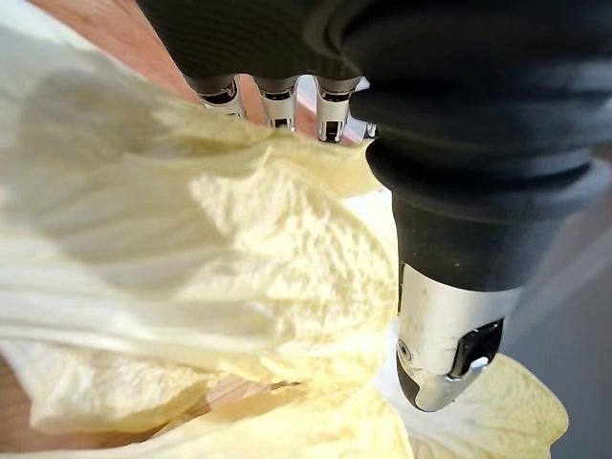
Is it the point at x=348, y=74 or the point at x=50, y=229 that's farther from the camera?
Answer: the point at x=50, y=229
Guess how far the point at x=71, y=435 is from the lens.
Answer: roughly 11.5 centimeters
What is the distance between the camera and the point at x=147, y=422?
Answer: roughly 12.6 centimeters
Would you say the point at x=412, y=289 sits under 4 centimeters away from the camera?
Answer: no
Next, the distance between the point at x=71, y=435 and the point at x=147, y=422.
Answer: roughly 2.7 centimeters
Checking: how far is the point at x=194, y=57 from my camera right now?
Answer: roughly 7.8 centimeters
